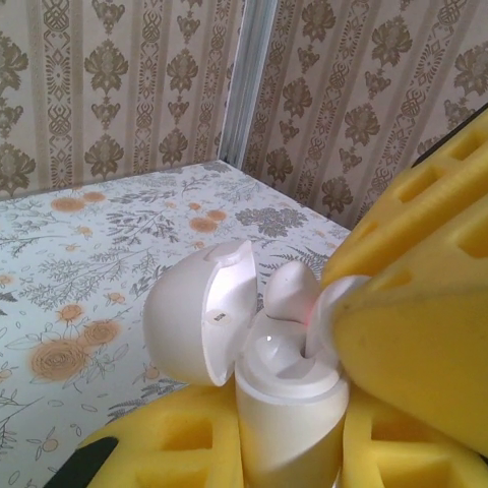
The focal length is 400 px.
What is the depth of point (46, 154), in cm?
55.6
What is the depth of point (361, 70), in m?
0.66
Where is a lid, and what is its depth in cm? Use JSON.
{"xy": [208, 290], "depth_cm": 6.4}
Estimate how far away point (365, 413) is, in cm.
6.7
